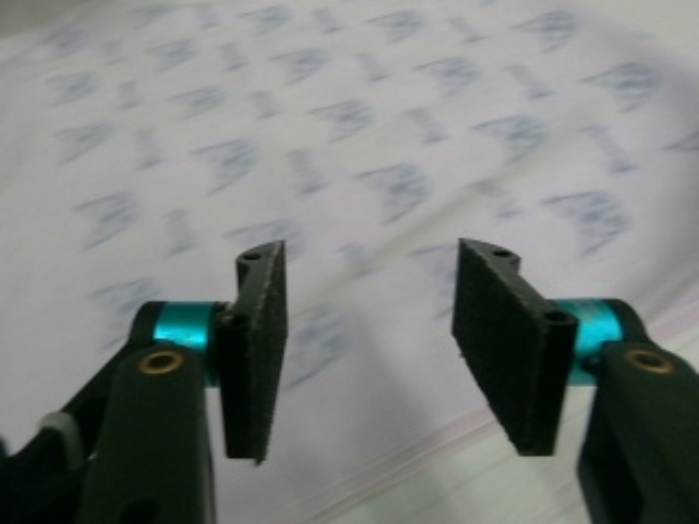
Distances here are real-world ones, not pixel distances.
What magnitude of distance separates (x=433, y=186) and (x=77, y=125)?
7.83 inches

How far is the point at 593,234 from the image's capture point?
0.192 m

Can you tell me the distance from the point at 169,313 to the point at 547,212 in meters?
0.165

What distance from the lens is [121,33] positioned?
0.986 ft

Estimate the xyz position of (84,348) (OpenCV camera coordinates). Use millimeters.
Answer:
(-105, 34, 182)

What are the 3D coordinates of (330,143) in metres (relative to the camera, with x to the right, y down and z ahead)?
(-0.009, -0.057, 0.228)

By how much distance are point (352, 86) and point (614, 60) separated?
0.131 m

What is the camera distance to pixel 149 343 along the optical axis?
0.075 m

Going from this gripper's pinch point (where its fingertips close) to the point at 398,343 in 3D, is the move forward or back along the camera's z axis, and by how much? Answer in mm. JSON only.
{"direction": "forward", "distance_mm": 60}

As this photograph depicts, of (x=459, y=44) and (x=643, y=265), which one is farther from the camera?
(x=459, y=44)

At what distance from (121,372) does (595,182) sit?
201mm

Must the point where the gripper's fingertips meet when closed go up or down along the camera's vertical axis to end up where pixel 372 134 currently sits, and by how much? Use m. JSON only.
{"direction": "up", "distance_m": 0.067}

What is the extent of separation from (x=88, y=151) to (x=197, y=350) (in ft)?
0.704

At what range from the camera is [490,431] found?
155 mm

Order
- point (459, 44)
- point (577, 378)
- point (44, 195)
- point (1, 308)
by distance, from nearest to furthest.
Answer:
point (577, 378)
point (1, 308)
point (44, 195)
point (459, 44)

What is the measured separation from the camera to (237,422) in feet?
0.248

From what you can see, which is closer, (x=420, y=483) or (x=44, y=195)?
(x=420, y=483)

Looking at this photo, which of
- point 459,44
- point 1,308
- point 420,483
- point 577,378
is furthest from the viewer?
point 459,44

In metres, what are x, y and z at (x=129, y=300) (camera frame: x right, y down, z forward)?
(-0.091, 0.016, 0.192)

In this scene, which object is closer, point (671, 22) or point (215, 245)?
point (215, 245)

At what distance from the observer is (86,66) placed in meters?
0.286

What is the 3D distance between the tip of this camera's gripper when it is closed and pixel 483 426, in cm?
7.5

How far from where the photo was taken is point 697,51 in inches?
9.52

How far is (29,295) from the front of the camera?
0.198m

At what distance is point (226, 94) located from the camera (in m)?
0.256

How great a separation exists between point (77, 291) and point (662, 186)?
249 millimetres

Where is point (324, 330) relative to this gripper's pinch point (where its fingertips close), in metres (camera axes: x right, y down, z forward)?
(-0.012, 0.019, 0.065)
